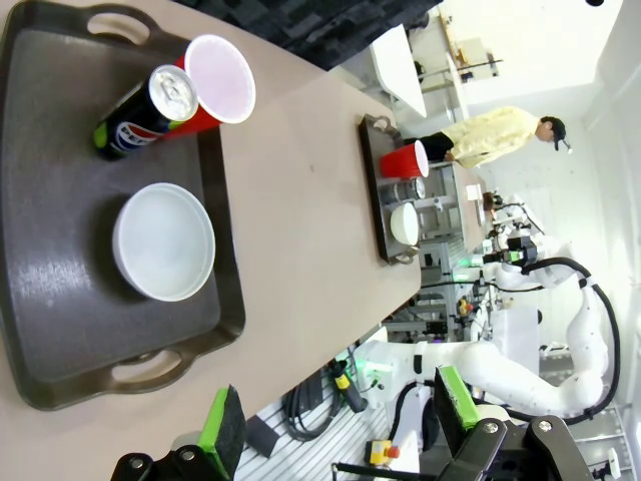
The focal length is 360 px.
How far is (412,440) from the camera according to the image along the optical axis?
115.1 centimetres

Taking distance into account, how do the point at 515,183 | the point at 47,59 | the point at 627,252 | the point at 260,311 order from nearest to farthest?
the point at 47,59
the point at 260,311
the point at 627,252
the point at 515,183

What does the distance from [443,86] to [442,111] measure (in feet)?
1.031

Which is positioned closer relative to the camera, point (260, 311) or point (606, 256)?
point (260, 311)

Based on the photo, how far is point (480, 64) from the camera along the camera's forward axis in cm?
366.2

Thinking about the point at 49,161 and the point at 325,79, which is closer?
the point at 49,161

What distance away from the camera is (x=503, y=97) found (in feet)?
12.059

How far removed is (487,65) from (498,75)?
17.9 centimetres

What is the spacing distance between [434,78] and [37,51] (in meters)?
4.455

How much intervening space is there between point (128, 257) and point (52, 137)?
0.476ft

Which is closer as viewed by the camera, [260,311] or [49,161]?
[49,161]

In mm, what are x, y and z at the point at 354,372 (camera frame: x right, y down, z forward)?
(118, 353, 991)

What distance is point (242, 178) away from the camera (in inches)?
21.06

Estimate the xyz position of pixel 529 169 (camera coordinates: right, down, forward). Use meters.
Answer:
(2.739, -0.992, 3.960)

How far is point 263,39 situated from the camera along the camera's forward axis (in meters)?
0.616

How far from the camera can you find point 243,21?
57.4cm

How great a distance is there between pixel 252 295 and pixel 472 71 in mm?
4390

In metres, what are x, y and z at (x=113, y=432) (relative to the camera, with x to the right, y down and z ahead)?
(-0.213, 0.197, 0.314)

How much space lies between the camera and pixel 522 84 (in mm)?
3513

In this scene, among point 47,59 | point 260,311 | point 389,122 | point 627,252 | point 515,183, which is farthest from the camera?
point 515,183

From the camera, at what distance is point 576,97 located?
3.311m

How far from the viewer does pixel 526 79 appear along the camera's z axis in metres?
3.472

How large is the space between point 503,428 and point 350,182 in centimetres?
78.2
